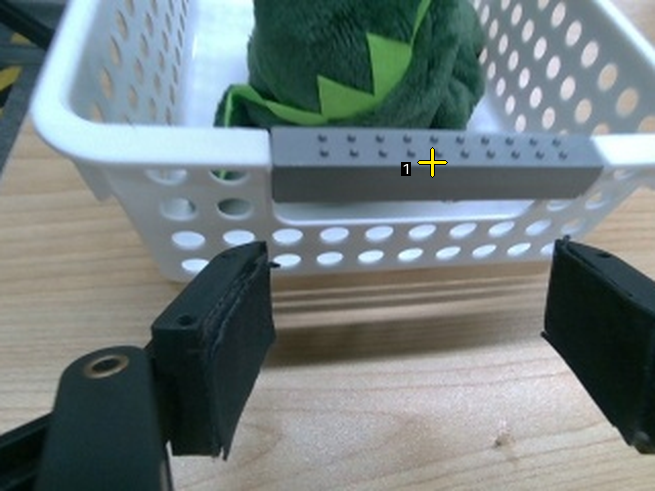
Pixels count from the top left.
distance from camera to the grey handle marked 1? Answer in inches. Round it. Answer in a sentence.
The range from the camera to the grey handle marked 1 is 4 in.

